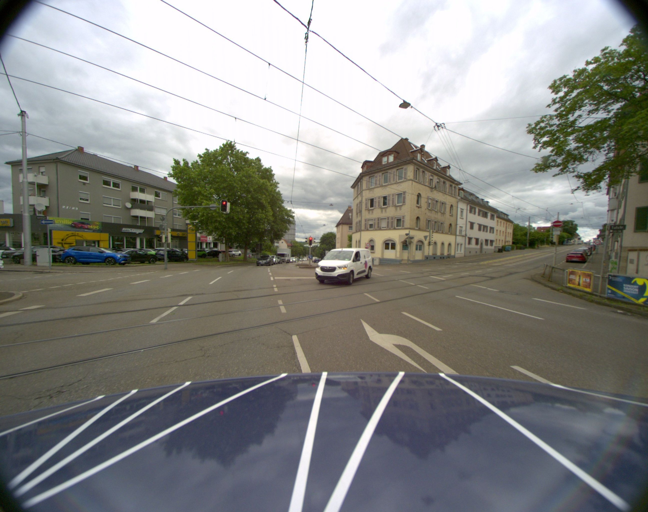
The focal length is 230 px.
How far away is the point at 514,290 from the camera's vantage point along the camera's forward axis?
11360 mm

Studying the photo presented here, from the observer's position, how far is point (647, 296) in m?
7.56

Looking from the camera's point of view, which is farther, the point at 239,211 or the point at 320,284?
the point at 239,211

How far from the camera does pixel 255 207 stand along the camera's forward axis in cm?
3129

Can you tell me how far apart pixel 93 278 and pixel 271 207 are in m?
28.8

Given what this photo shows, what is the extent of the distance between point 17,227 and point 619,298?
45982 millimetres

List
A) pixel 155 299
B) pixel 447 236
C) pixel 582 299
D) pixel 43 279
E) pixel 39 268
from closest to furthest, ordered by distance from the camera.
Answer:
pixel 155 299 → pixel 582 299 → pixel 43 279 → pixel 39 268 → pixel 447 236

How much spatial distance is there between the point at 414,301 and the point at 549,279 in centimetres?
1251

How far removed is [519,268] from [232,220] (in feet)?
109

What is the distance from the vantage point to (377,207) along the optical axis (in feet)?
108

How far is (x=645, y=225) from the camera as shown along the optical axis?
1363 centimetres

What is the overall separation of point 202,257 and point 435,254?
3870cm

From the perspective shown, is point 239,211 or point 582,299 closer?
point 582,299

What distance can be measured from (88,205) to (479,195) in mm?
65462

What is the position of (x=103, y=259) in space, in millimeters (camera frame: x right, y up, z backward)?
(-18813, -80, -19341)

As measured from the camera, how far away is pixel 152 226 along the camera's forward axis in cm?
4080

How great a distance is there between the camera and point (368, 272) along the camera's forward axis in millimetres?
13284

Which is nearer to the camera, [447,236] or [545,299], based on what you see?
[545,299]

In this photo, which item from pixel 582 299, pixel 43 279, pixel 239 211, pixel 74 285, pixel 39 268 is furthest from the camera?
pixel 239 211

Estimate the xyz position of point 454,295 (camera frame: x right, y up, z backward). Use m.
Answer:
(5.47, -1.56, -9.66)

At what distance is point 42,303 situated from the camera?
7.07 metres

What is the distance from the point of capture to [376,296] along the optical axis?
9016 millimetres

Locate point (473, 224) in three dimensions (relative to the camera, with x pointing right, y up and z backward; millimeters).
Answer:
(27480, 6373, -42178)
